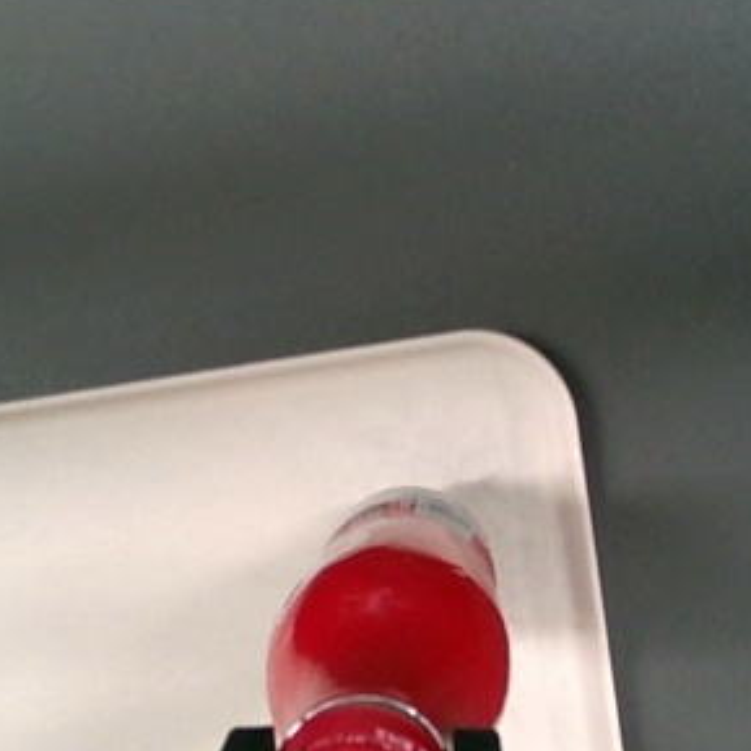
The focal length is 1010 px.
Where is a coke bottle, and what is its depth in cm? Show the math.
Pixel: (391, 643)
Endpoints: (272, 705), (501, 713)
Span in the image = sqrt((501 - 272)^2 + (713 - 705)^2) = 229 px
Real span: about 4.4 cm
Depth = focal length * real span / span in the image = 1010 * 4.4 / 229 = 19.4 cm
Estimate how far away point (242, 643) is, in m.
0.358
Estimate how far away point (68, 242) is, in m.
0.354
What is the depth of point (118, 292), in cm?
35.4
